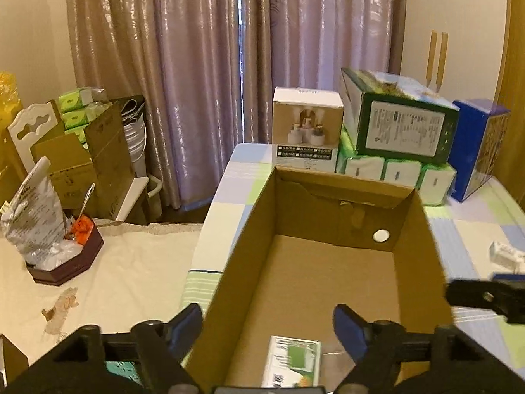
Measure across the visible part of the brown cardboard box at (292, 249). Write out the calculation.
Actual size ≈ 23.6 cm
Opposite edges: (270, 176), (322, 343)
Size in pixels = √((322 − 270)² + (343 − 176)²) = 175 px
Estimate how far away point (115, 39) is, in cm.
116.7
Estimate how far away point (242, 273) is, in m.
0.320
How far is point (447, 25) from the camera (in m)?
0.707
